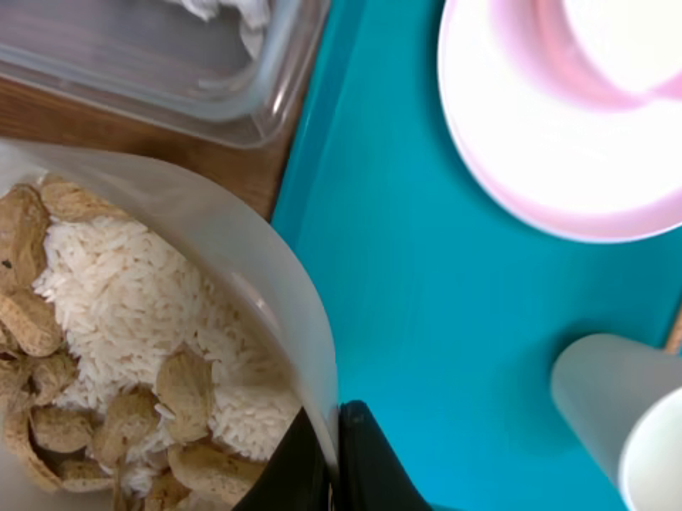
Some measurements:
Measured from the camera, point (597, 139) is 25.3 centimeters away.
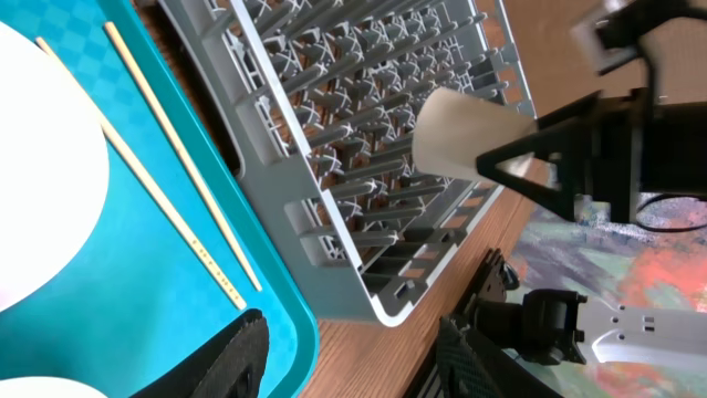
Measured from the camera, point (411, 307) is 32.0 centimeters away.
